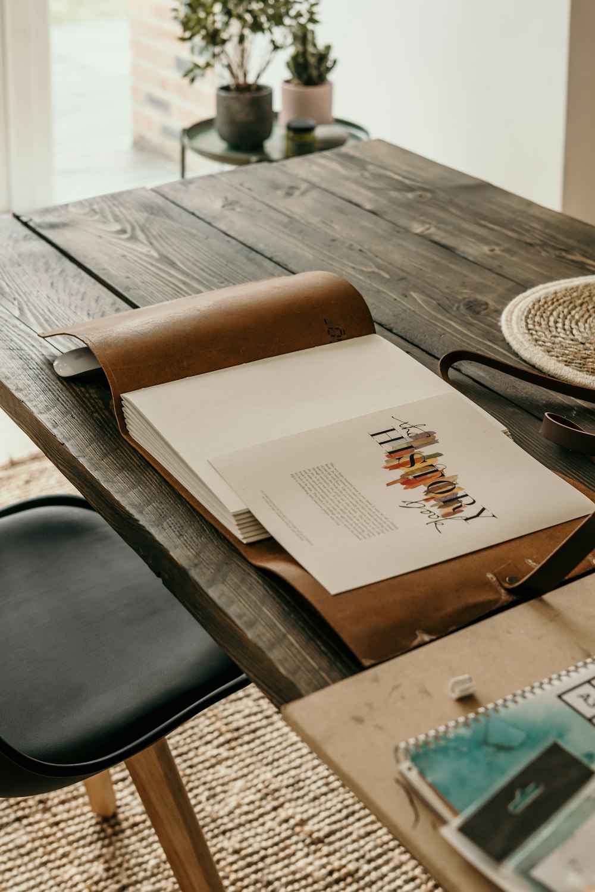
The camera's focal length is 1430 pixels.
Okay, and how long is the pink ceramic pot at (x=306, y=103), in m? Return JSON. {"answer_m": 0.12}
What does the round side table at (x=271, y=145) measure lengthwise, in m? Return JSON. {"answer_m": 0.43}
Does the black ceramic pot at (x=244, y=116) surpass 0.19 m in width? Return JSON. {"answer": false}
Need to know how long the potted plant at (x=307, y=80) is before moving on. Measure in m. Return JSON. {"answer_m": 0.22}
